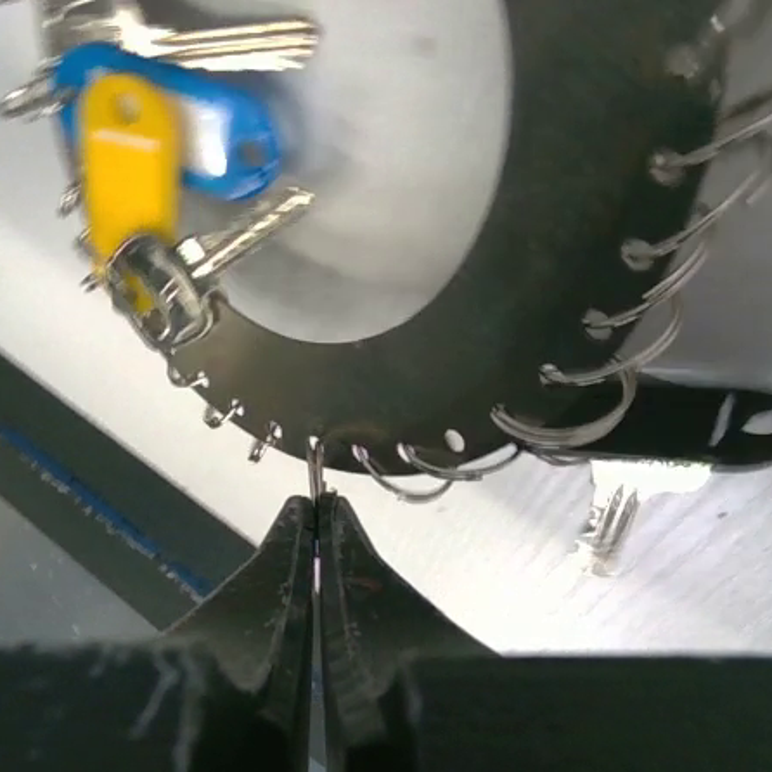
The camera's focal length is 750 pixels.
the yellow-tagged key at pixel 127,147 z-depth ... 13.9cm
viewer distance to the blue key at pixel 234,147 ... 13.9cm
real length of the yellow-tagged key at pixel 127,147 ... 3.0cm
